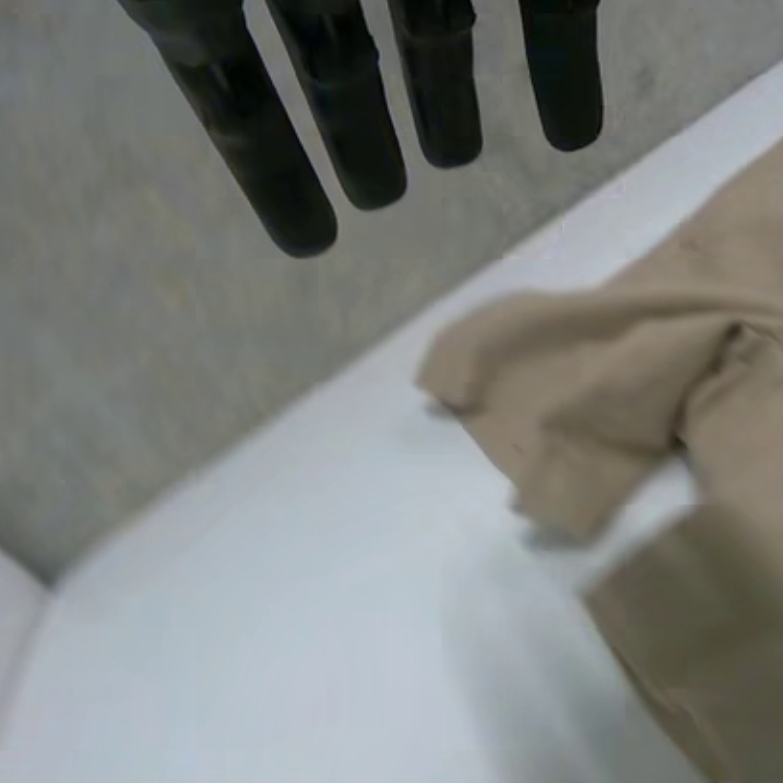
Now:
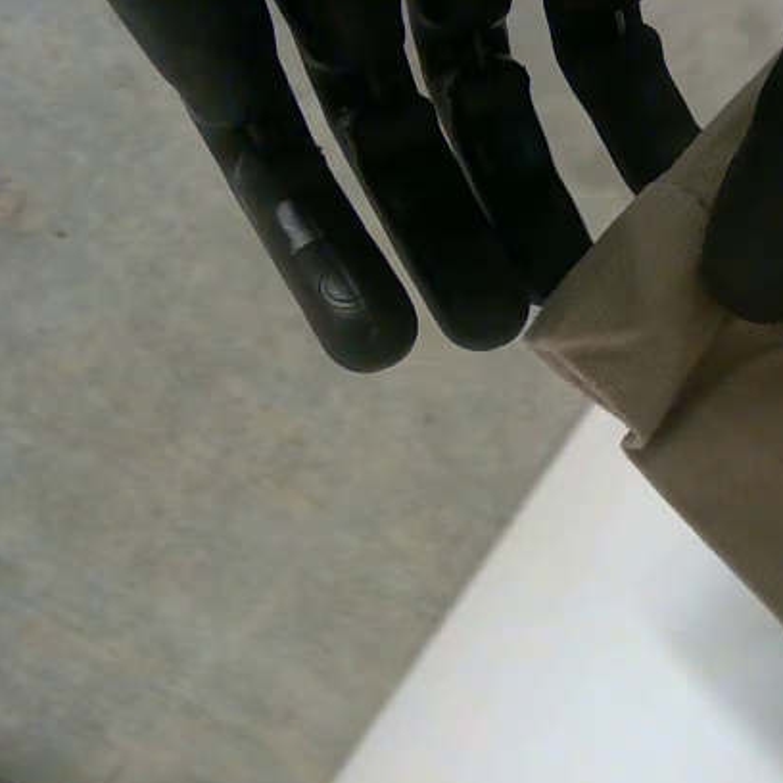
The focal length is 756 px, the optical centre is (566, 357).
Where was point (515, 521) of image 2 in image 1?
[337, 373]
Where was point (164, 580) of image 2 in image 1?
[45, 322]
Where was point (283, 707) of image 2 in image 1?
[108, 450]
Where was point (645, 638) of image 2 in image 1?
[394, 452]
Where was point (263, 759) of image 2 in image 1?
[79, 483]
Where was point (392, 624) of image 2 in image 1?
[216, 417]
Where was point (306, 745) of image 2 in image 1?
[116, 484]
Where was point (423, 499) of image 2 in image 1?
[272, 333]
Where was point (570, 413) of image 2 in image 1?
[407, 310]
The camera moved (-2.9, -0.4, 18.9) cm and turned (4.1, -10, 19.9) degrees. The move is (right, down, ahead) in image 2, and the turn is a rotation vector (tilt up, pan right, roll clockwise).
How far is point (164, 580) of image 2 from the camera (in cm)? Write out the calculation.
Same point in image 1: (45, 322)
Lens distortion: small
With the camera's turn undone = (45, 322) rotated by (-4.1, 10, -19.9) degrees = (241, 518)
Disparity in x = 241 − 164 = 77 px
Pixels from centre = 241 − 566 = -325 px
Depth = (focal length × move right − pixels from centre × move ahead) / disparity = (756 × (-2.9) − (-325) × 18.9) / 77 = (-2192.4 − (-6142.5)) / 77 = 3950.1 / 77 = 51.3 cm
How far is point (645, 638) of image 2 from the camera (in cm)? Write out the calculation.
Same point in image 1: (394, 452)
Lens distortion: small
With the camera's turn undone = (394, 452) rotated by (-4.1, 10, -19.9) degrees = (576, 534)
Disparity in y = 534 − 638 = -104 px
Pixels from centre = 534 − 357 = 177 px
Depth = (focal length × move down − pixels from centre × move ahead) / disparity = (756 × (-0.4) − 177 × 18.9) / (-104) = (-302.4 − 3345.3) / (-104) = -3647.7 / (-104) = 35.1 cm
